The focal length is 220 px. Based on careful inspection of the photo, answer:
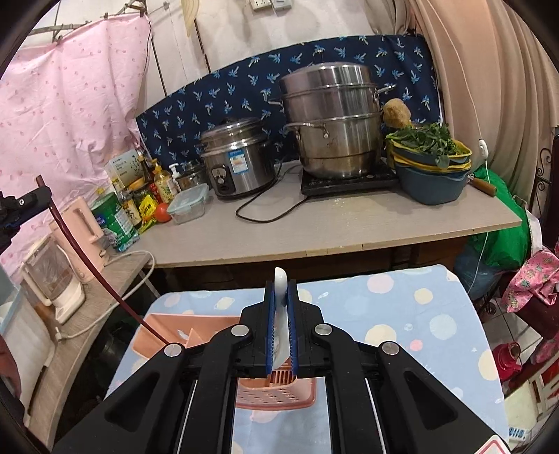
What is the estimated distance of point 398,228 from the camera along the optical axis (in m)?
0.42

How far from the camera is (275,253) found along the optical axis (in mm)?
455

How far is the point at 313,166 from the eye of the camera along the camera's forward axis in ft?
1.96

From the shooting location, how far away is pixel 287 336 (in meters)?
0.12

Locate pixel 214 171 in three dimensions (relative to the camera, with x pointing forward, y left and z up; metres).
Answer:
(0.689, 0.226, 0.212)

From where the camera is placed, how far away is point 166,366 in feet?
0.16

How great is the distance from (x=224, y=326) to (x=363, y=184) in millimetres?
502

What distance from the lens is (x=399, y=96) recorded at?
632mm

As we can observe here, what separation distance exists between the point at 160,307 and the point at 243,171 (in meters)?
0.48

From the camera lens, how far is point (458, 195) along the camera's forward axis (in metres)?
0.43

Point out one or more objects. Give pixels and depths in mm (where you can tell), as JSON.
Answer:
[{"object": "chopstick", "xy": [91, 265]}, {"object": "white ceramic spoon", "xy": [281, 279], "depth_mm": 120}, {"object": "counter", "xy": [349, 224], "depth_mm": 476}, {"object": "stacked steel steamer", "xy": [332, 122], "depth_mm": 471}, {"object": "light blue dotted cloth", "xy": [402, 314], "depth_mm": 288}, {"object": "rice cooker", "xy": [238, 159], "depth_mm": 659}]

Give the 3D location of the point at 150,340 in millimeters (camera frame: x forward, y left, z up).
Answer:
(209, 161, -131)

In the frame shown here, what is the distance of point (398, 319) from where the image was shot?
11.19 inches

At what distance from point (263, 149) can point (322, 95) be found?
0.31 m

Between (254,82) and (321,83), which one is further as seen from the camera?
(254,82)

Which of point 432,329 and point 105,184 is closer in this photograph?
point 432,329

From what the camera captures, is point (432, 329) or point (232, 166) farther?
point (232, 166)

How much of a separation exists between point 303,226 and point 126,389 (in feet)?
1.59
